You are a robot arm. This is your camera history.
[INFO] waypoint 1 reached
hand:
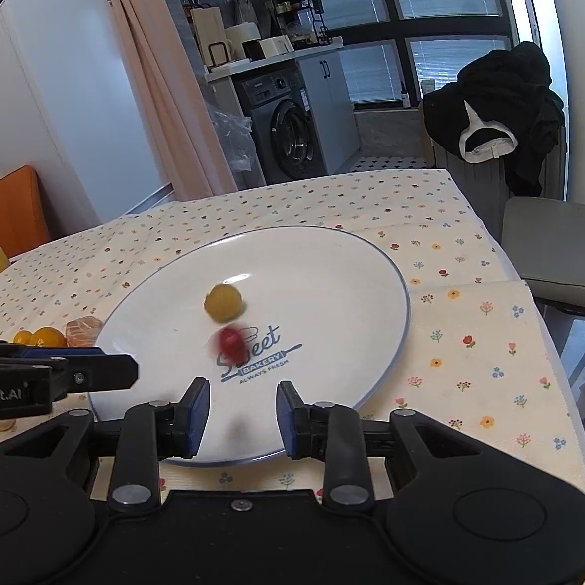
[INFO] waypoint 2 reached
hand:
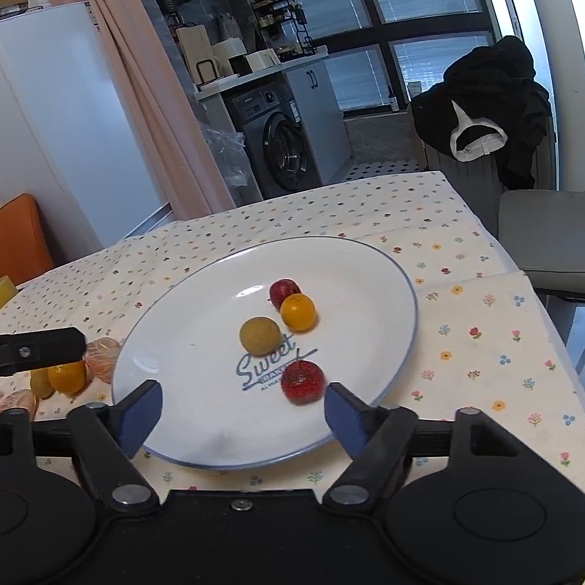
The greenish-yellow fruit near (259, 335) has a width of 2.8 centimeters.
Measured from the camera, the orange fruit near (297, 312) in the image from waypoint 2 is 25.1 centimeters away.
